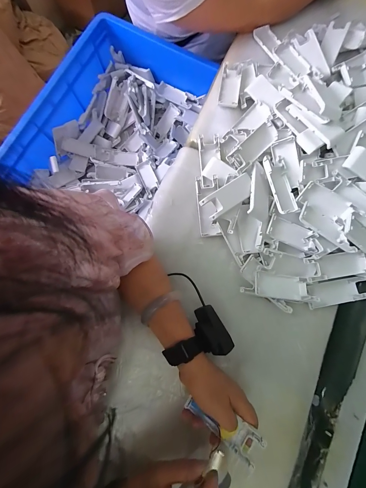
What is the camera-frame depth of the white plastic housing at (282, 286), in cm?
37.3
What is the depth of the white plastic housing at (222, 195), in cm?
38.1
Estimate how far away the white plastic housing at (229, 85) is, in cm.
44.8
